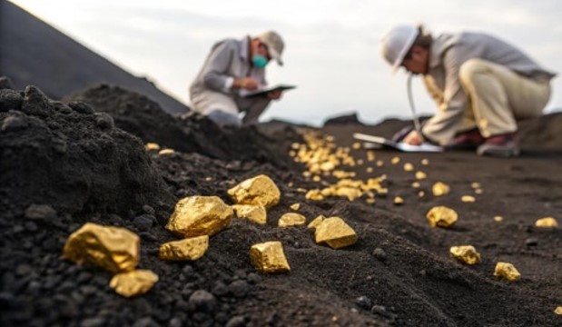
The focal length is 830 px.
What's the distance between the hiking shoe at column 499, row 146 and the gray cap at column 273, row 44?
My estimate is 4.7 feet.
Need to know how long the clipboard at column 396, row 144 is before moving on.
I'd put the clipboard at column 396, row 144 at 1.8 feet.
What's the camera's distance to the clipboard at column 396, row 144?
Roughly 16.2 feet from the viewpoint.
